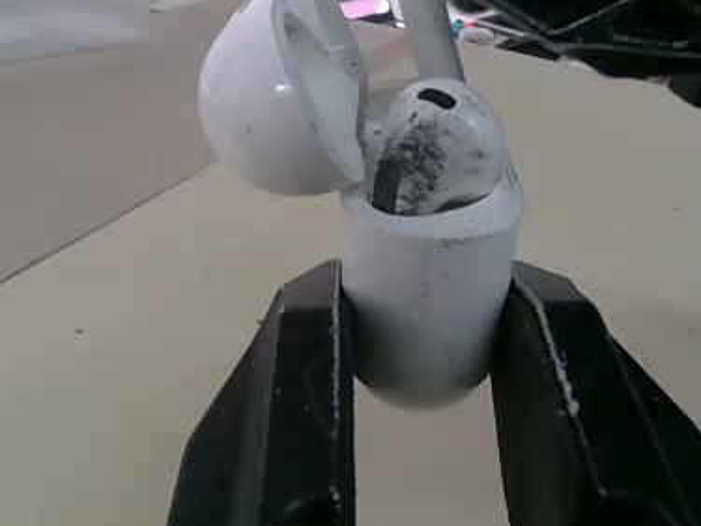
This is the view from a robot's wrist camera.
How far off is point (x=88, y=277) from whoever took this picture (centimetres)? 28.2 cm.
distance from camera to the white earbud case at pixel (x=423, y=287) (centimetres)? 7.6 cm.
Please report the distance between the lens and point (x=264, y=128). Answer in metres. 0.069 m.
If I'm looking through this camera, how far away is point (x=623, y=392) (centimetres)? 6.8 cm.
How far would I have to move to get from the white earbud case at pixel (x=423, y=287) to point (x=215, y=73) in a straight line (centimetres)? 3.0 cm.
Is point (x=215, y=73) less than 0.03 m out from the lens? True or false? False.
